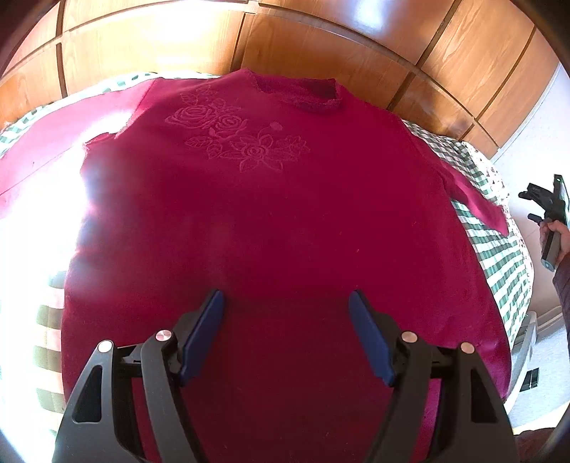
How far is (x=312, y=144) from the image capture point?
18.9cm

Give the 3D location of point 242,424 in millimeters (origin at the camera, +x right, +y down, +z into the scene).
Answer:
(-22, 94, 83)

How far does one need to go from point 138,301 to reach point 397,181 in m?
0.244

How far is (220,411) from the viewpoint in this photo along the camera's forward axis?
3.30 inches

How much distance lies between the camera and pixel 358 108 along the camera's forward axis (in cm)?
25.9

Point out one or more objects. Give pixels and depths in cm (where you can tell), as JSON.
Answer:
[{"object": "green checked cloth", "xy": [495, 246]}, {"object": "red sweater", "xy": [278, 221], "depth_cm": 14.0}]

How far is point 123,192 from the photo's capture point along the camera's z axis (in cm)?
11.3

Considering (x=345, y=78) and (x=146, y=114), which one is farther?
(x=345, y=78)

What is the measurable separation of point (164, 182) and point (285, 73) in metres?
0.423

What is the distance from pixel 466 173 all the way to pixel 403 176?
0.494m

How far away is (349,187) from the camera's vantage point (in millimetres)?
177

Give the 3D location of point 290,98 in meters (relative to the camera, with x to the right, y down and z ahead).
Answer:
(0.007, -0.162, 0.213)

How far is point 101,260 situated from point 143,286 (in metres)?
0.034

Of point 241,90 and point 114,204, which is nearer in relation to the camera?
point 114,204

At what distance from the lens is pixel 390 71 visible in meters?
0.392

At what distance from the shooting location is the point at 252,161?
0.156m

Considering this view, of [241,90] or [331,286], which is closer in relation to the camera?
[331,286]

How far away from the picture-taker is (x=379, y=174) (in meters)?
0.200
